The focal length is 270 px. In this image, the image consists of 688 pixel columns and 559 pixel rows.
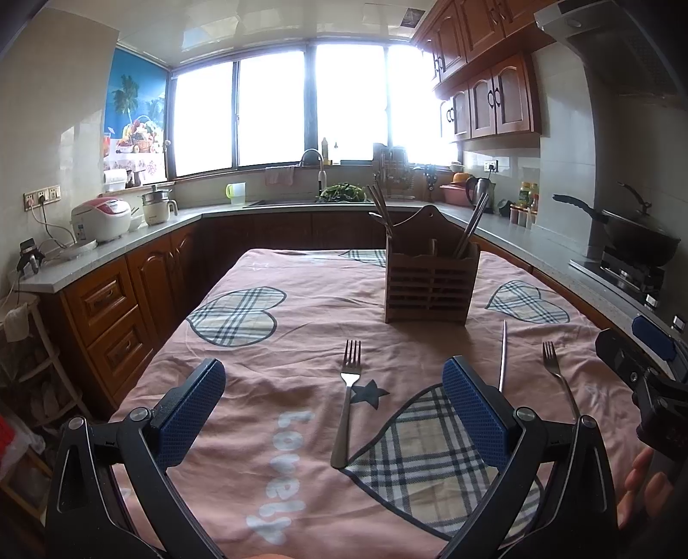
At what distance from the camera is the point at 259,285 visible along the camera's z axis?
549mm

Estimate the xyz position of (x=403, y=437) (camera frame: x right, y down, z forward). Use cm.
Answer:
(7.0, 15.1, 22.0)

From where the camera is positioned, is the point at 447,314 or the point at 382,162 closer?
the point at 447,314

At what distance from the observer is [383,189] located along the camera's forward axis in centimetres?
177.6

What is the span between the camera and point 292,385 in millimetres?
285

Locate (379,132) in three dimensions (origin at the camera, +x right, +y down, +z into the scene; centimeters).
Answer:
(40.8, -125.4, 194.5)

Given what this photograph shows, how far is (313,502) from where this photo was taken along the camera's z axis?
158mm

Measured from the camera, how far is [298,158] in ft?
6.713

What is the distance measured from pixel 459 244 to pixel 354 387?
289mm

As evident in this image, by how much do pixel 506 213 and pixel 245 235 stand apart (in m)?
1.589

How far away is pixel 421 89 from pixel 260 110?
139.4cm

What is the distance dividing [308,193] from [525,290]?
1721mm

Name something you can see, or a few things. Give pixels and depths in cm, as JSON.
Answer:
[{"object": "fork", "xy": [347, 396], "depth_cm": 27.4}, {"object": "utensil holder", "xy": [430, 284], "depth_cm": 38.7}, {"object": "tablecloth", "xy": [301, 310], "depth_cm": 45.4}]

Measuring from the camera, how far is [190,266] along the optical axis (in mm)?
1394

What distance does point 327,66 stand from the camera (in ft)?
5.665

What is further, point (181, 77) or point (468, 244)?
point (181, 77)

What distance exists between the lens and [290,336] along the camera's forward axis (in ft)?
1.254

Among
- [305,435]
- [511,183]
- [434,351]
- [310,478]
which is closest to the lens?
[310,478]
